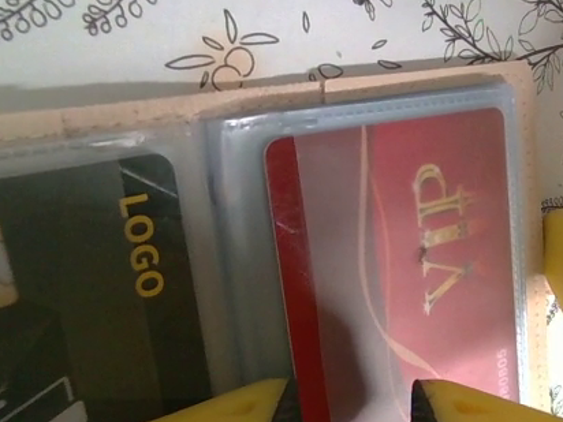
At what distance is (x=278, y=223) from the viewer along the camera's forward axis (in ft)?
0.280

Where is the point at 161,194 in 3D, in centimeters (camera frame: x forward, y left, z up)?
(7.8, 1.7, 0.2)

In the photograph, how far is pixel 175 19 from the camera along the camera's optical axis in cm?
8.5

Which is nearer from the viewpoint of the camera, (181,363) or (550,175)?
(181,363)

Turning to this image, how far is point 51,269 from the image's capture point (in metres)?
0.072

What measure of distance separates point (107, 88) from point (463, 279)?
0.248 ft

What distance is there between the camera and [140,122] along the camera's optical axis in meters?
0.084

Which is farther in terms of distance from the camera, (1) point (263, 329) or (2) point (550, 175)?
(2) point (550, 175)

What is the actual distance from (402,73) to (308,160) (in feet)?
0.113

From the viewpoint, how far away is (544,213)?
0.133 m

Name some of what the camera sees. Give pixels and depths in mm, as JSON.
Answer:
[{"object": "dark card", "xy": [43, 291], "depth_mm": 72}, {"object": "open card holder", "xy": [111, 119], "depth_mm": 82}, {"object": "red card", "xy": [437, 235], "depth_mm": 102}]

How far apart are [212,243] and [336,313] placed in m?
0.026

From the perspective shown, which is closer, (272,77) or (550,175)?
(272,77)

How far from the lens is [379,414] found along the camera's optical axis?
9.9 cm

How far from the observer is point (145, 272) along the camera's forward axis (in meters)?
0.077

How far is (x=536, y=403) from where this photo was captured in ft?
0.445

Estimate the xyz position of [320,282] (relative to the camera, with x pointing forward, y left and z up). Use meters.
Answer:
(0.090, -0.007, -0.012)

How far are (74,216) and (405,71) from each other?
0.068m
